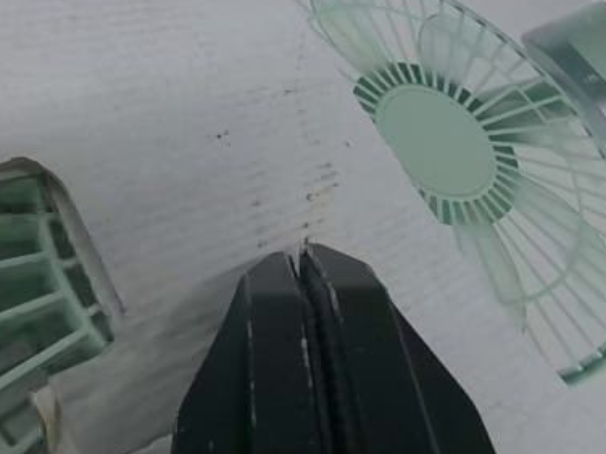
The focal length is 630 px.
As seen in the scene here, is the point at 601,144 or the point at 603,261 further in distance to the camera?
the point at 601,144

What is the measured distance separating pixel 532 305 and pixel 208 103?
7.3cm

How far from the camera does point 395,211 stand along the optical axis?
123mm

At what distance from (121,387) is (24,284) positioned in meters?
0.023

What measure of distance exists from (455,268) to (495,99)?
2.28 inches

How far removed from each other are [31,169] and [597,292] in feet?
0.373

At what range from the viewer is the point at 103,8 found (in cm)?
11.5

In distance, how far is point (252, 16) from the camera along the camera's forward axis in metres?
0.132

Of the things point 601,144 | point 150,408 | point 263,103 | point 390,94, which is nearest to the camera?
point 150,408

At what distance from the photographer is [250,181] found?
11.1 centimetres

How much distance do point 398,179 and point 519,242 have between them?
0.030 meters

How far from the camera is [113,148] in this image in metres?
0.101

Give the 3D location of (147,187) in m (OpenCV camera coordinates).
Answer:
(-0.025, -0.006, 0.101)

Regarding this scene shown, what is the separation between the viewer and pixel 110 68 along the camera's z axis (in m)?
0.109

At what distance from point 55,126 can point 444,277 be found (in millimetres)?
74

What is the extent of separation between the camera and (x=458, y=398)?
0.068 m

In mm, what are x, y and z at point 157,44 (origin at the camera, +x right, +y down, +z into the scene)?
(-28, -35, 116)

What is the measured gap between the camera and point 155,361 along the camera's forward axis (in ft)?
0.291

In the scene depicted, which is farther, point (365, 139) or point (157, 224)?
point (365, 139)

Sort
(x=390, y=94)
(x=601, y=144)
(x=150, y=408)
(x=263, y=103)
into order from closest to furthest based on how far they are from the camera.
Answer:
(x=150, y=408) → (x=263, y=103) → (x=390, y=94) → (x=601, y=144)

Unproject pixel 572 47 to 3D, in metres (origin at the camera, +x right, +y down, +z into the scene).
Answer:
(0.080, -0.054, 0.194)

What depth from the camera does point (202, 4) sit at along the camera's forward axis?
127 millimetres
